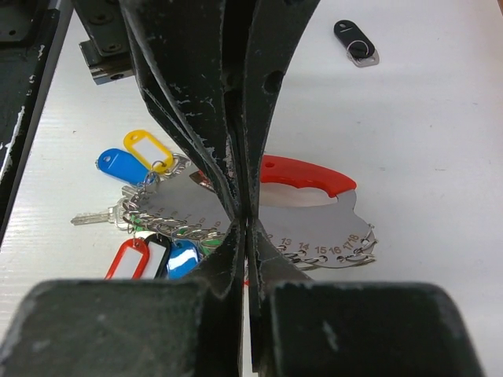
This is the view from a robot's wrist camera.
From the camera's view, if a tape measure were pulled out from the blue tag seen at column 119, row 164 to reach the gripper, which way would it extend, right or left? Right
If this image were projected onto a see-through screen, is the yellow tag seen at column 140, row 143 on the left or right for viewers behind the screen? Right
